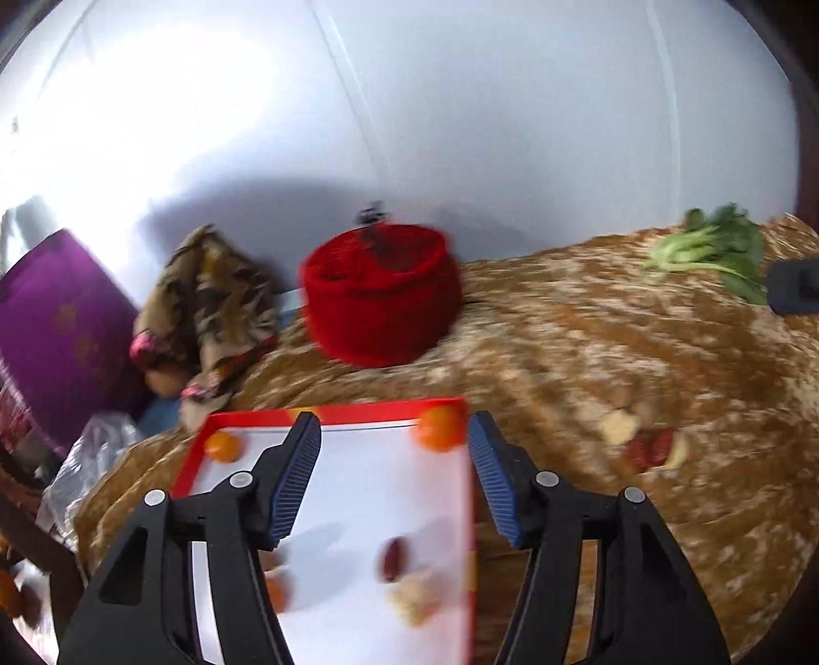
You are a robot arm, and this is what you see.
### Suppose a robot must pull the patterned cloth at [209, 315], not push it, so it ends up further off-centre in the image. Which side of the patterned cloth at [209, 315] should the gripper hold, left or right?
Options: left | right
left

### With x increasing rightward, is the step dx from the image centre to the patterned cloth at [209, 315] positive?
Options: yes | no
no

